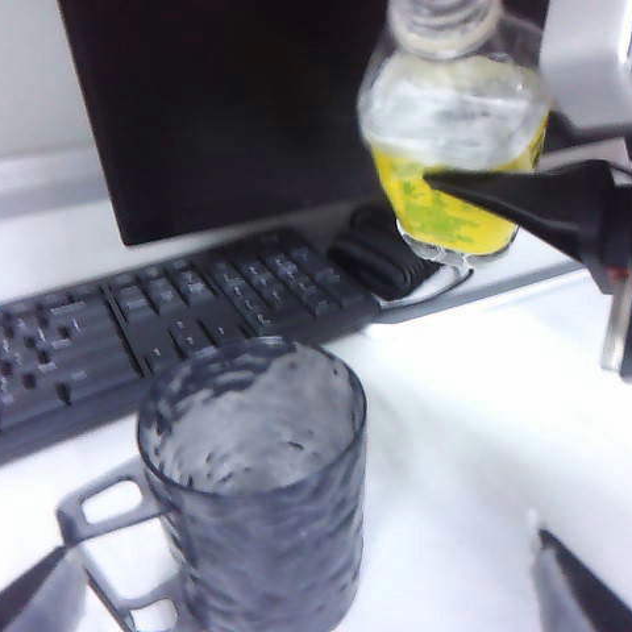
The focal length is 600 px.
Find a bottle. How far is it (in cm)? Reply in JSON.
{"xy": [453, 98], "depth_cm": 19.9}
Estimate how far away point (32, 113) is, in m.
0.366
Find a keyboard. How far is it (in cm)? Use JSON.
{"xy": [29, 371], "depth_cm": 33.1}
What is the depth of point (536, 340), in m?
0.390
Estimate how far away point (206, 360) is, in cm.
22.7
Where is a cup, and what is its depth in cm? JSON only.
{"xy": [249, 468], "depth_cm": 27.0}
